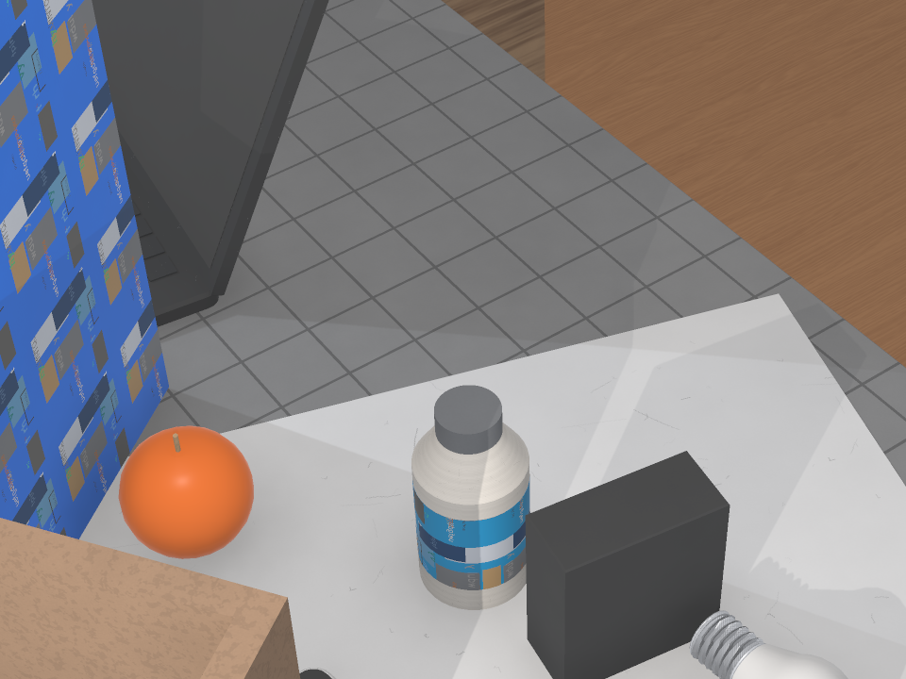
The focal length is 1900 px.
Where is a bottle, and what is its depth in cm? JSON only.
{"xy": [471, 502], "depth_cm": 83.7}
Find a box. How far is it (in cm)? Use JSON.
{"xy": [625, 569], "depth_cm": 80.9}
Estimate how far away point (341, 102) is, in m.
1.177
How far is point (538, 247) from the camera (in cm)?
107.3
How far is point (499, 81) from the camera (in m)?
1.186
